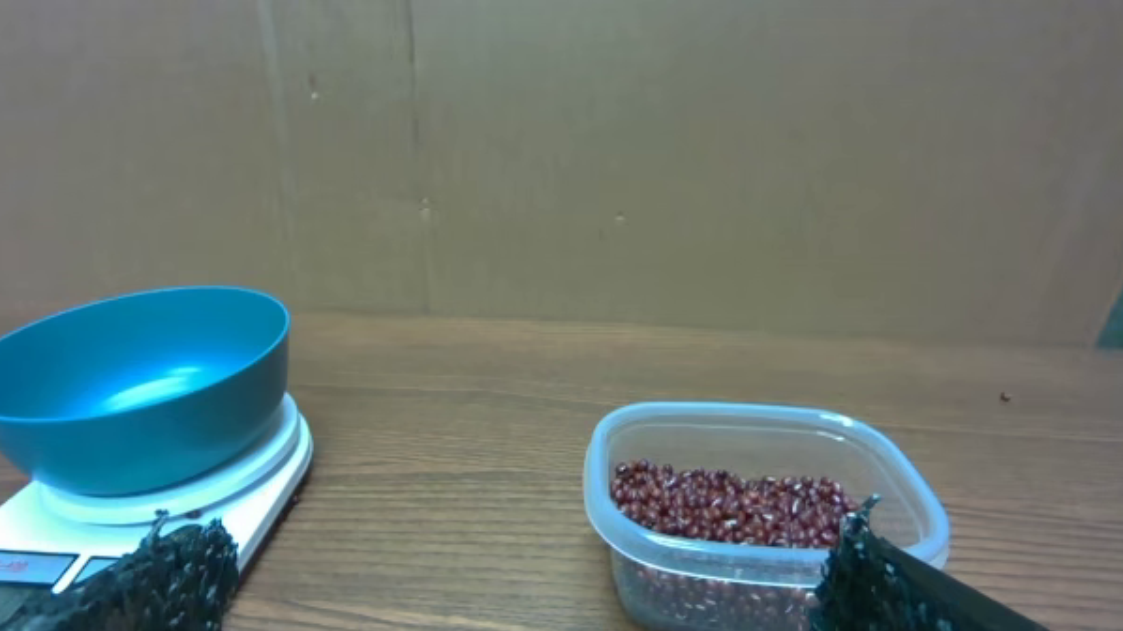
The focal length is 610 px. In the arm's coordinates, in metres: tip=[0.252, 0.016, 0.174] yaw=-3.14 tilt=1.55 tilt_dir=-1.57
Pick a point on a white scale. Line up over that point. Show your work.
White scale: pixel (57, 534)
Going straight down, the gripper lands: below the image
Gap right in the image ≈ -0.252 m
Gap up in the image ≈ 0.170 m
Image right, in the arm's axes = (cos(yaw), sin(yaw)) = (cos(-3.14), sin(-3.14)) = (-1.000, -0.002)
Image up, in the arm's axes = (-sin(yaw), cos(yaw)) = (0.002, -1.000)
Move = gap right · image right + gap up · image up = -0.252 · (-1.000, -0.002) + 0.170 · (0.002, -1.000) = (0.252, -0.169) m
New position = tip + move = (0.252, 0.016) + (0.252, -0.169) = (0.504, -0.153) m
Distance to move = √(0.252² + (-0.169)²) = 0.303 m
Lined up before moving (within 0.02 m)? 0.303 ≥ 0.02, so no
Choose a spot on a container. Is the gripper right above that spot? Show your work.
Container: pixel (720, 590)
Going straight down, the gripper lands: below the image
Gap right in the image ≈ 0.080 m
Gap up in the image ≈ 0.117 m
Image right, in the arm's axes = (cos(yaw), sin(yaw)) = (cos(-3.14), sin(-3.14)) = (-1.000, -0.002)
Image up, in the arm's axes = (-sin(yaw), cos(yaw)) = (0.002, -1.000)
Move = gap right · image right + gap up · image up = 0.080 · (-1.000, -0.002) + 0.117 · (0.002, -1.000) = (-0.080, -0.117) m
New position = tip + move = (0.252, 0.016) + (-0.080, -0.117) = (0.172, -0.101) m
Distance to move = √((-0.080)² + (-0.117)²) = 0.142 m
Lined up (within 0.02 m)? 0.142 ≥ 0.02, so no
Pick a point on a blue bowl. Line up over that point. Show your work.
Blue bowl: pixel (177, 348)
Going straight down, the gripper lands: below the image
Gap right in the image ≈ -0.250 m
Gap up in the image ≈ 0.305 m
Image right, in the arm's axes = (cos(yaw), sin(yaw)) = (cos(-3.14), sin(-3.14)) = (-1.000, -0.002)
Image up, in the arm's axes = (-sin(yaw), cos(yaw)) = (0.002, -1.000)
Move = gap right · image right + gap up · image up = -0.250 · (-1.000, -0.002) + 0.305 · (0.002, -1.000) = (0.251, -0.304) m
New position = tip + move = (0.252, 0.016) + (0.251, -0.304) = (0.503, -0.288) m
Distance to move = √(0.251² + (-0.304)²) = 0.394 m
Lined up before moving (within 0.02 m)? 0.394 ≥ 0.02, so no
